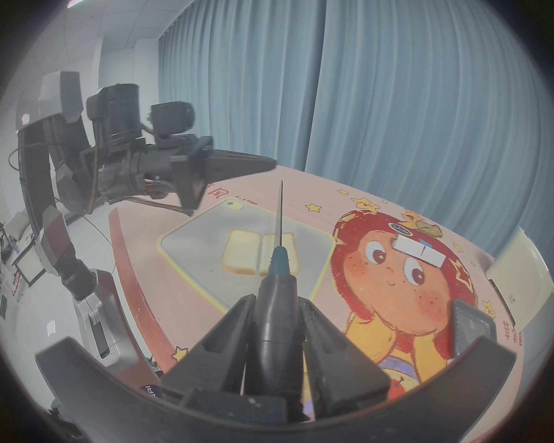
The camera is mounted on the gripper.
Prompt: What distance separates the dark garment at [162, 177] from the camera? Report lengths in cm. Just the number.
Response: not in view

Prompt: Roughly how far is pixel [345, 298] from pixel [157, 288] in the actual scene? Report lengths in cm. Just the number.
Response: 24.3

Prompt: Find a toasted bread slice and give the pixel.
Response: [242, 260]

